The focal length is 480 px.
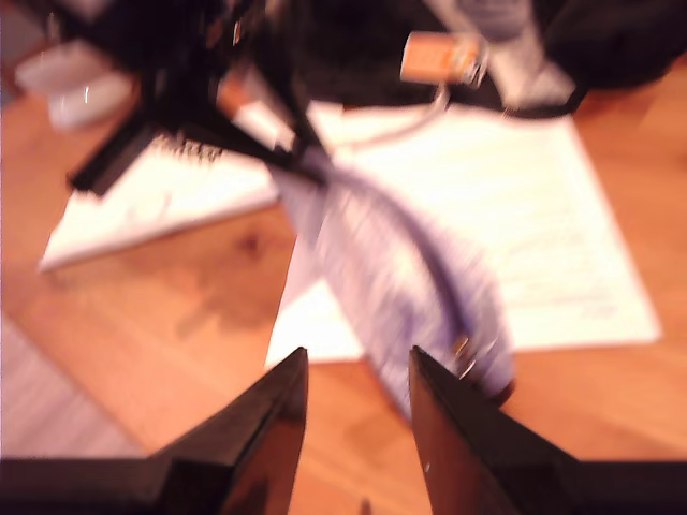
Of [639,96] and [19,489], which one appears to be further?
[639,96]

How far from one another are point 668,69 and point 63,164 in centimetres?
65.2

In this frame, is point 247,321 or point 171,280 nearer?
point 247,321

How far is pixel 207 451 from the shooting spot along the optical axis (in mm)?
80

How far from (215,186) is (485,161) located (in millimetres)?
248

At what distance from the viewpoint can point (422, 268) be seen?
19.0 cm

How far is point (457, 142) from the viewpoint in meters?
0.408

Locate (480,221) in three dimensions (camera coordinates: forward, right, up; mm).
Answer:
(330, 88, 26)

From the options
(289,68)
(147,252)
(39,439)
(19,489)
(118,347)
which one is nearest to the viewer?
(19,489)

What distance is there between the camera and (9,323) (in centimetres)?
38.8

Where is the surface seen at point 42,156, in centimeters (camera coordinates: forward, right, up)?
(64.9, -41.0, 13.9)

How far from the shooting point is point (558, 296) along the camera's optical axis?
0.882 feet

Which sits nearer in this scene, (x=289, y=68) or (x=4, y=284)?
(x=289, y=68)

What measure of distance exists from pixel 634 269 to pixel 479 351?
0.439ft

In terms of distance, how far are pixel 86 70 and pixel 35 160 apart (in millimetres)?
138

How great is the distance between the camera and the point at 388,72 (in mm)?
530

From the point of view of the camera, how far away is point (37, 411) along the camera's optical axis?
1.019ft

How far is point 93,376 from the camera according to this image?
0.320 metres

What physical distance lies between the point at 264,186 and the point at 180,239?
0.087m

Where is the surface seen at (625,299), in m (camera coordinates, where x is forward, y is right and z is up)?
(0.257, 0.144, -0.021)

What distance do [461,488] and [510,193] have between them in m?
0.284

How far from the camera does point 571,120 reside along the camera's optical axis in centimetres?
38.8

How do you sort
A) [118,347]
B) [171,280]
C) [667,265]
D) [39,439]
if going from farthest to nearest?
[171,280], [118,347], [39,439], [667,265]
